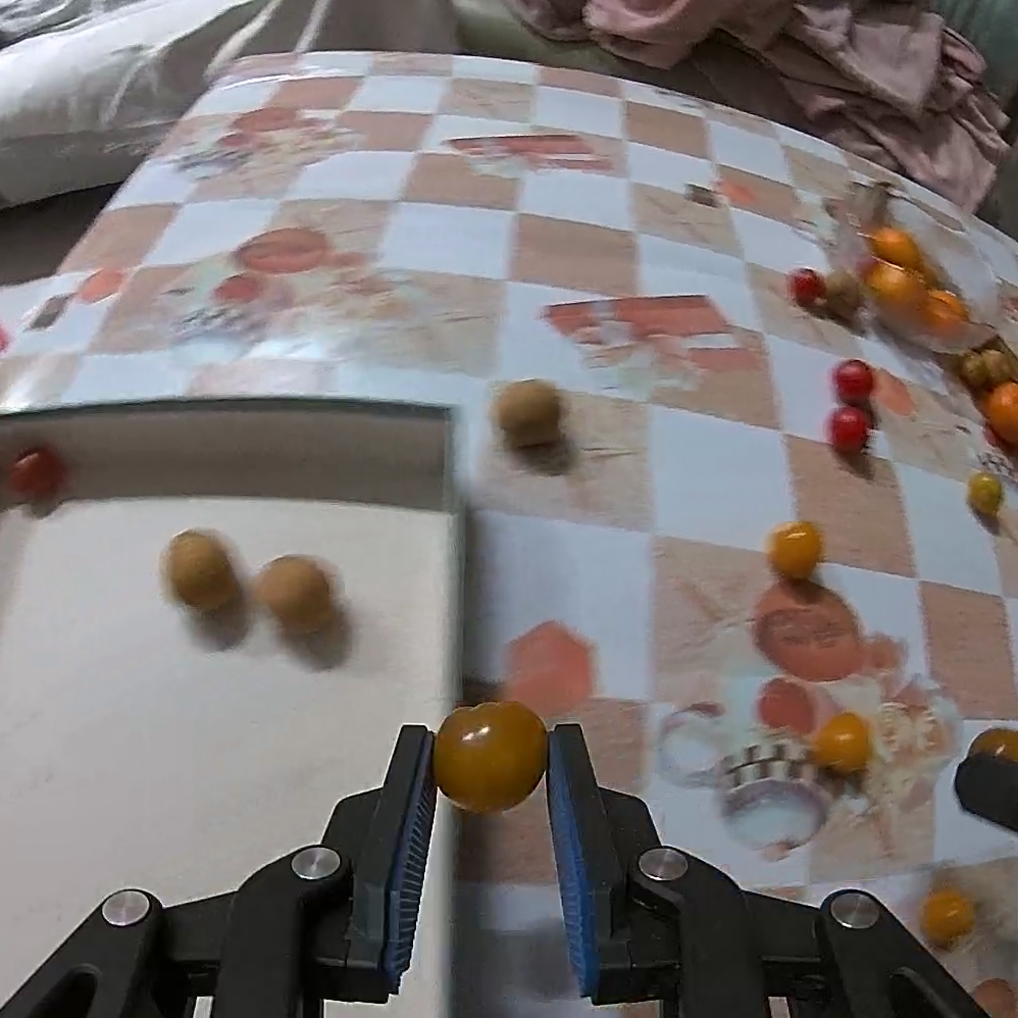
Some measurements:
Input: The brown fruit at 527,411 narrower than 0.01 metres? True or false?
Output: False.
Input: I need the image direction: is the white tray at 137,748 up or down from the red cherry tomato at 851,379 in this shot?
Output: down
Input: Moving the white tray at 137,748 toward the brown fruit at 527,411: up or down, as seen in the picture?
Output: up
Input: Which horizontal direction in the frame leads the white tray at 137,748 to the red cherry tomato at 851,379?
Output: right
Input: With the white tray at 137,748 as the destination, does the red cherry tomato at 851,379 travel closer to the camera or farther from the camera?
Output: closer
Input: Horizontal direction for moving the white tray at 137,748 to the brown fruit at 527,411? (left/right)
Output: right
